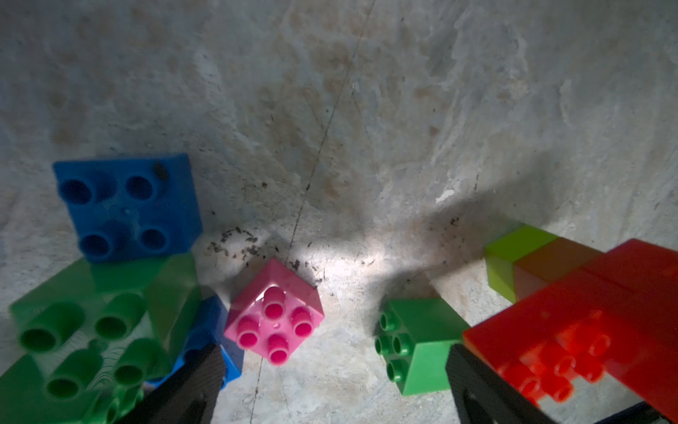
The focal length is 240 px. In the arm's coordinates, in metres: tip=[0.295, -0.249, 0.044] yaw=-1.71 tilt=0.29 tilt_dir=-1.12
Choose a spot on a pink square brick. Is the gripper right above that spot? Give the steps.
Pink square brick: pixel (275, 323)
Spot straight below the gripper: (324, 314)
Error right in the image ≈ -0.022 m
Error up in the image ≈ 0.001 m
Image right, in the arm's axes = (cos(yaw), sin(yaw)) = (cos(-1.71), sin(-1.71)) = (-0.139, -0.990)
Image up, in the arm's axes = (-sin(yaw), cos(yaw)) = (0.990, -0.139)
Move = error right × image right + error up × image up = -0.022 × (-0.139, -0.990) + 0.001 × (0.990, -0.139) = (0.004, 0.022) m
Target = tip + move = (0.295, -0.249) + (0.004, 0.022) = (0.299, -0.227) m
Length of the move = √(0.004² + 0.022²) = 0.022 m
Lined up (within 0.02 m)? 0.022 ≥ 0.02, so no
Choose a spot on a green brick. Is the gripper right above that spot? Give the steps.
Green brick: pixel (421, 341)
Spot straight below the gripper: (324, 314)
Error right in the image ≈ 0.046 m
Error up in the image ≈ -0.013 m
Image right, in the arm's axes = (cos(yaw), sin(yaw)) = (cos(-1.71), sin(-1.71)) = (-0.139, -0.990)
Image up, in the arm's axes = (-sin(yaw), cos(yaw)) = (0.990, -0.139)
Move = error right × image right + error up × image up = 0.046 × (-0.139, -0.990) + (-0.013) × (0.990, -0.139) = (-0.019, -0.044) m
Target = tip + move = (0.295, -0.249) + (-0.019, -0.044) = (0.276, -0.293) m
Length of the move = √((-0.019)² + (-0.044)²) = 0.048 m
Lined up (within 0.02 m)? 0.048 ≥ 0.02, so no
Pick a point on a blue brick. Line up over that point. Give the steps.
Blue brick: pixel (128, 205)
Spot straight below the gripper: (324, 314)
Error right in the image ≈ -0.066 m
Error up in the image ≈ 0.056 m
Image right, in the arm's axes = (cos(yaw), sin(yaw)) = (cos(-1.71), sin(-1.71)) = (-0.139, -0.990)
Image up, in the arm's axes = (-sin(yaw), cos(yaw)) = (0.990, -0.139)
Move = error right × image right + error up × image up = -0.066 × (-0.139, -0.990) + 0.056 × (0.990, -0.139) = (0.065, 0.058) m
Target = tip + move = (0.295, -0.249) + (0.065, 0.058) = (0.360, -0.191) m
Length of the move = √(0.065² + 0.058²) = 0.087 m
Lined up before the move (within 0.02 m)? 0.087 ≥ 0.02, so no
